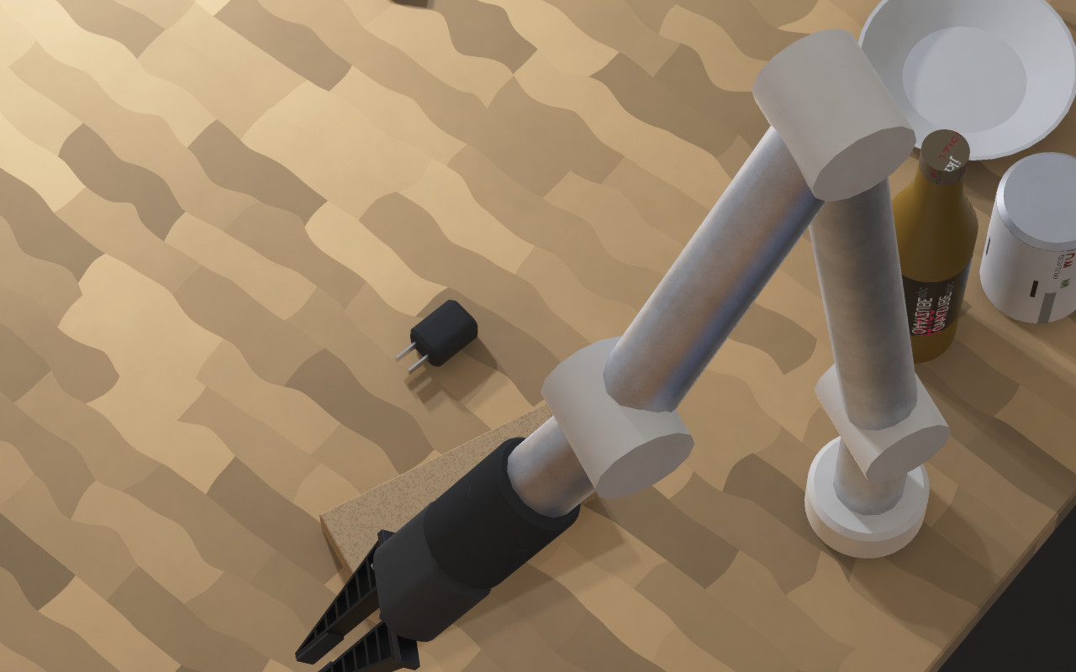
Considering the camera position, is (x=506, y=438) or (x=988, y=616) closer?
(x=506, y=438)

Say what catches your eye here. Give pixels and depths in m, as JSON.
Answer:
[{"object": "plug", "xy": [441, 335], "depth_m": 2.316}, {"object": "bottle", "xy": [936, 243], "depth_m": 2.195}]

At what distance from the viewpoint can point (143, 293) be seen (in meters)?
2.358

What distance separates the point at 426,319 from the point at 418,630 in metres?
0.383

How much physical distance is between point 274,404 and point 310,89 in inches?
9.66

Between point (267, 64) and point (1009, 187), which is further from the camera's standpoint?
point (267, 64)

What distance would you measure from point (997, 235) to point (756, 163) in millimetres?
526

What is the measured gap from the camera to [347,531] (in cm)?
225.1

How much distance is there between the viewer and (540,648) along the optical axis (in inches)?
88.11

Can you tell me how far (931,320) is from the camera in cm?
227.6

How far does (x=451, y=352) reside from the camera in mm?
2321

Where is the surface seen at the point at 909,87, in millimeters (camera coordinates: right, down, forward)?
(258, -173, 2425)

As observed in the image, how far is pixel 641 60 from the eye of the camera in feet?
8.007

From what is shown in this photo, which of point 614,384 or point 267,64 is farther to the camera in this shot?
point 267,64

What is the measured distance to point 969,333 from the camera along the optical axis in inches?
92.15

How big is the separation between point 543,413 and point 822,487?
0.190m

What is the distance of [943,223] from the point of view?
2185 millimetres

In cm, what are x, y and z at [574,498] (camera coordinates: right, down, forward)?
(2.0, 8.9, 190.4)
